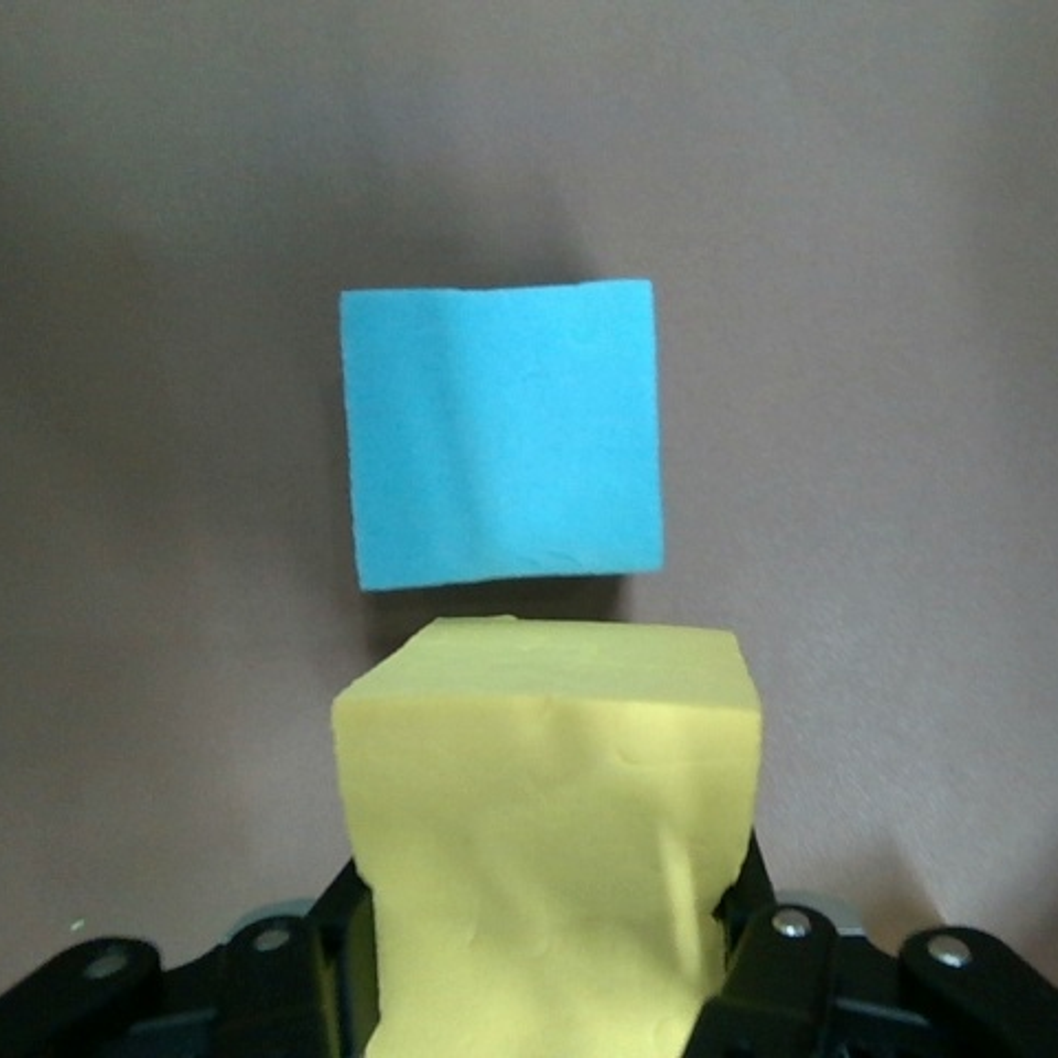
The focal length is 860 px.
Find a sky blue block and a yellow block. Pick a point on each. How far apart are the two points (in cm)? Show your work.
Sky blue block: at (499, 406), depth ≈ 16.9 cm
Yellow block: at (549, 776), depth ≈ 12.4 cm
Difference in the image plane ≈ 6.2 cm
Depth difference = 16.9 − 12.4 = 4.5 cm
Total distance = √(difference in the image plane² + depth difference²) = √(6.2² + 4.5²) = 7.7 cm
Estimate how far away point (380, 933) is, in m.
0.128
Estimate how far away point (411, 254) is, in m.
0.222
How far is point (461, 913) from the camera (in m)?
0.128
